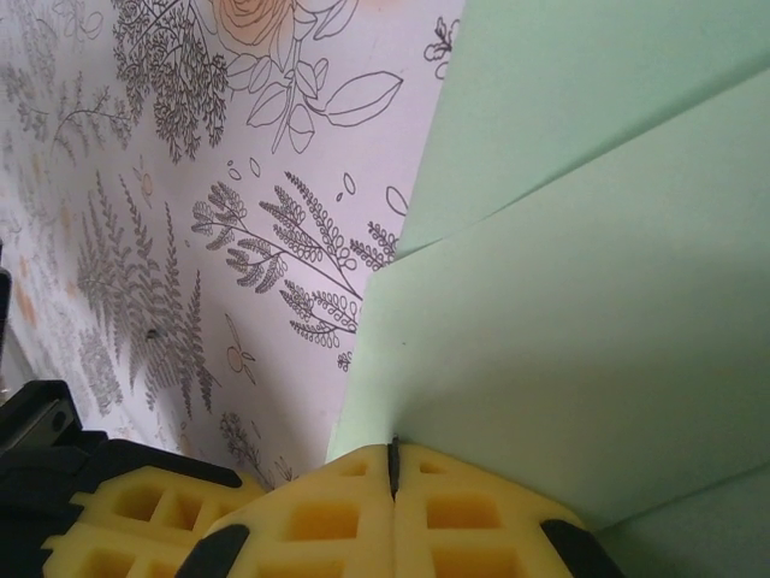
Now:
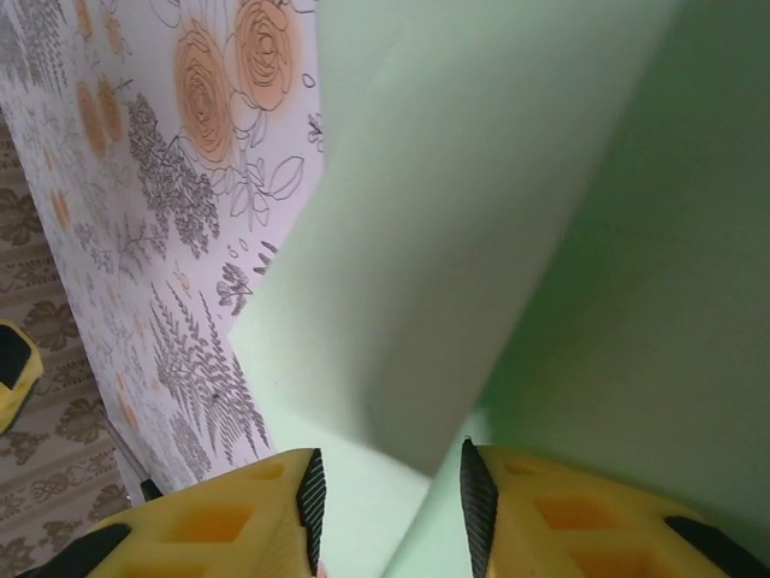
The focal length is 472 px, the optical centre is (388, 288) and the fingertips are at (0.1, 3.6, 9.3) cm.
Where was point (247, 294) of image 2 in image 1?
[238, 230]
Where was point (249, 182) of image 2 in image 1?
[294, 87]
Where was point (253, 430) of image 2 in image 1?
[194, 386]
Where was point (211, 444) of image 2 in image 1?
[129, 379]
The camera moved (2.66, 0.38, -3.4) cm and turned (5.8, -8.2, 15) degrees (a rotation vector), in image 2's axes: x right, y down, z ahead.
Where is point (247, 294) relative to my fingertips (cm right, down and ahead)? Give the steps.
In image 1: (238, 230)
Lens distortion: small
With the camera's turn undone = (238, 230) rotated by (-5.8, 8.2, -15) degrees = (306, 309)
Shift in x = 306 - 247 = 59 px
Pixels from centre = 306 - 388 = -82 px
Depth = (focal length × move right - pixels from centre × move ahead) / shift = (472 × 2.66 - (-82) × (-3.4)) / 59 = (1255.52 - 278.8) / 59 = 976.72 / 59 = 16.6 cm
Right of the camera = (x - centre x) × depth / focal length = (247 - 388) × 16.6 / 472 = -5.0 cm
Down from the camera = (y - centre y) × depth / focal length = (294 - 288) × 16.6 / 472 = 0.2 cm
Offset = (right, down, depth) - fingertips = (-5.0, 0.2, 16.6) - (0.1, 3.6, 9.3) = (-5.1, -3.4, 7.3) cm
Would the fingertips close on that exact spot? no
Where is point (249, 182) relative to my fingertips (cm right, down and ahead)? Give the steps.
In image 1: (294, 87)
Lens distortion: small
With the camera's turn undone = (294, 87) rotated by (-5.8, 8.2, -15) degrees = (324, 165)
Shift in x = 324 - 249 = 75 px
Pixels from centre = 324 - 388 = -64 px
Depth = (focal length × move right - pixels from centre × move ahead) / shift = (472 × 2.66 - (-64) × (-3.4)) / 75 = (1255.52 - 217.6) / 75 = 1037.92 / 75 = 13.8 cm
Right of the camera = (x - centre x) × depth / focal length = (249 - 388) × 13.8 / 472 = -4.1 cm
Down from the camera = (y - centre y) × depth / focal length = (182 - 288) × 13.8 / 472 = -3.1 cm
Offset = (right, down, depth) - fingertips = (-4.1, -3.1, 13.8) - (0.1, 3.6, 9.3) = (-4.2, -6.7, 4.5) cm
Would the fingertips close on that exact spot? no
